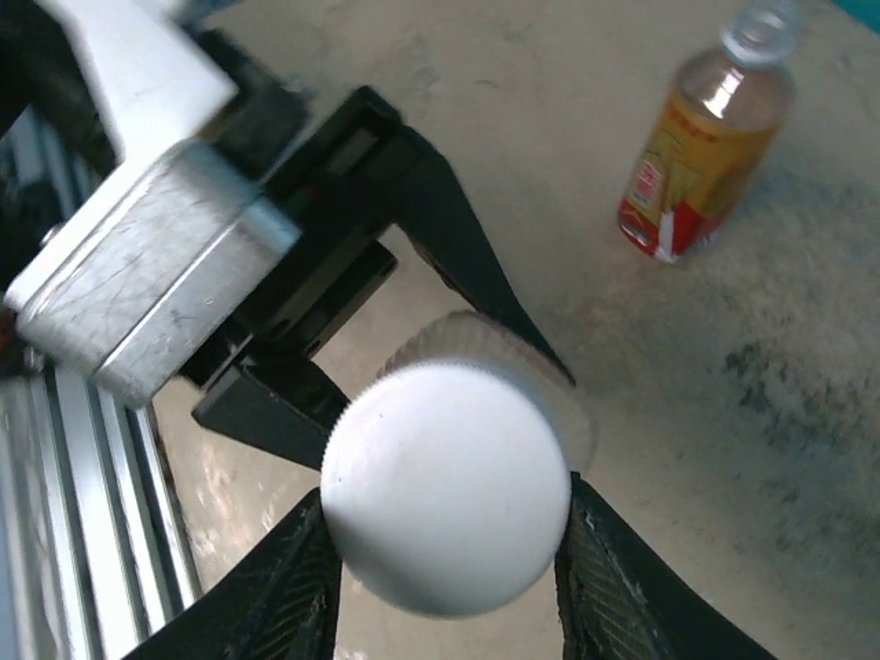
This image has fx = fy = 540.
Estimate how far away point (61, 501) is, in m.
0.37
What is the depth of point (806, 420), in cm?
35.4
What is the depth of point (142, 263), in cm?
8.3
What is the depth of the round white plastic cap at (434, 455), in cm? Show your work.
Actual span: about 3.8 cm
Edge pixels: (405, 369), (486, 611)
Apparent span = sqrt((486 - 405)^2 + (611 - 369)^2) = 255 px
Distance from the camera = focal length * actual span / apparent span = 540 * 3.8 / 255 = 8.0 cm
